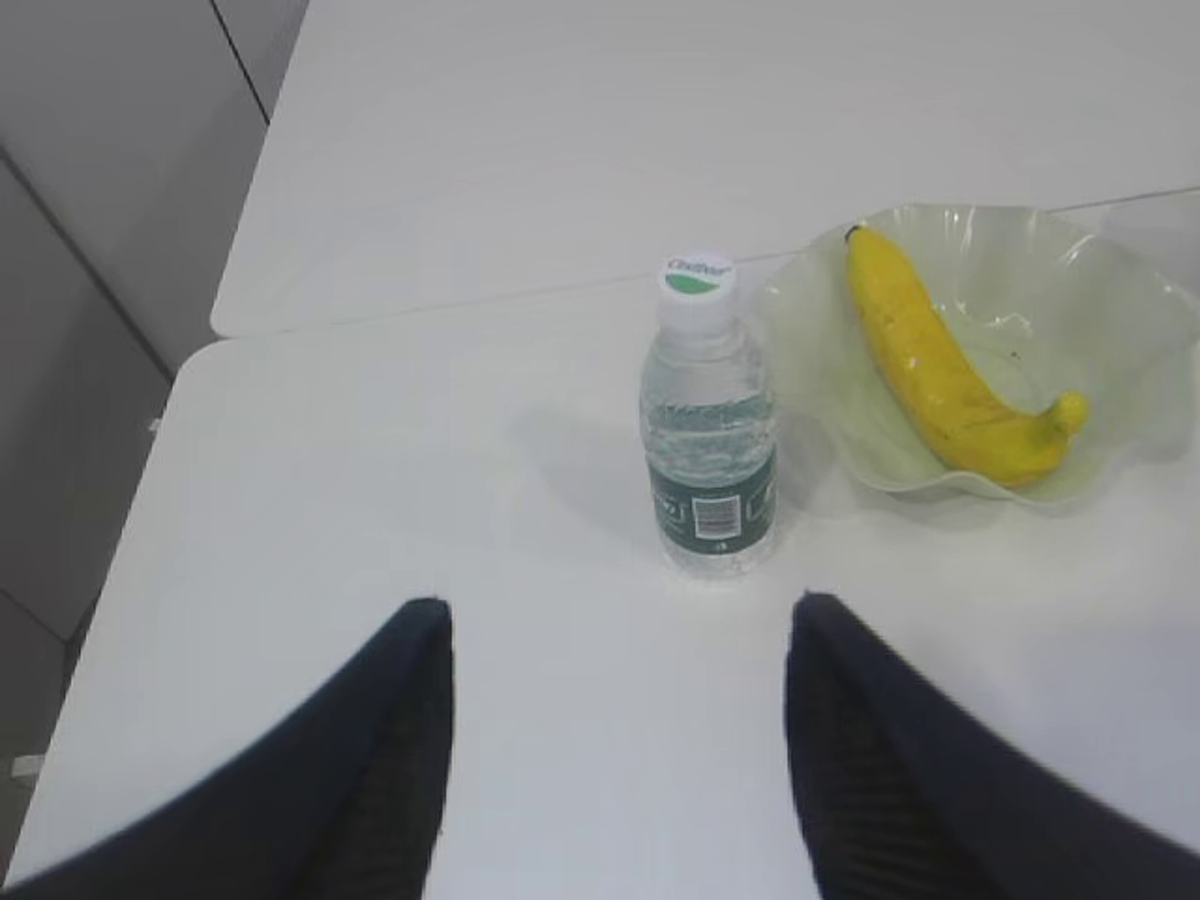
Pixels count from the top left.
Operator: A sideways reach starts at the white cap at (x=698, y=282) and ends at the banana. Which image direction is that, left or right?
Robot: right
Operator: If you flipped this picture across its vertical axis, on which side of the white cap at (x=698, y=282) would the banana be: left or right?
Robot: left
